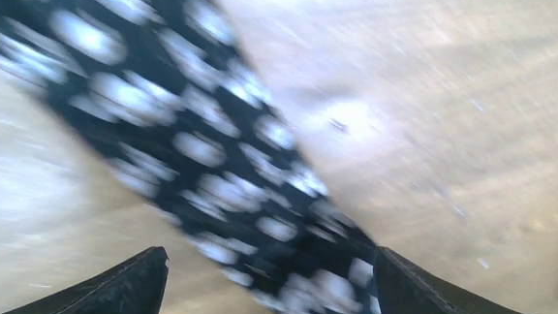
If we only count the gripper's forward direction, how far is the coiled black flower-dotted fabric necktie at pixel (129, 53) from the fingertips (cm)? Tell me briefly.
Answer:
Estimated 5.7 cm.
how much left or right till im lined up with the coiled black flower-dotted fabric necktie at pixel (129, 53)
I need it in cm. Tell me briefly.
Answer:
5.3 cm left, roughly.
